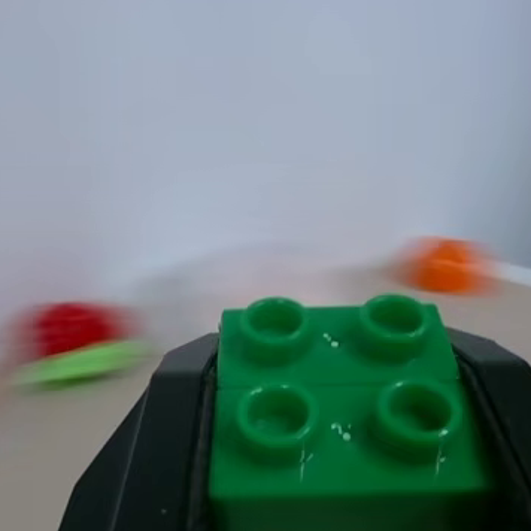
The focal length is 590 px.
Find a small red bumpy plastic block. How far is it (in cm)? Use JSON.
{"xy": [349, 484], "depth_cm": 6.4}
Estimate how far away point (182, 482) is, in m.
0.059
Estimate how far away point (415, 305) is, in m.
0.080
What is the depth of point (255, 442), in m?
0.064
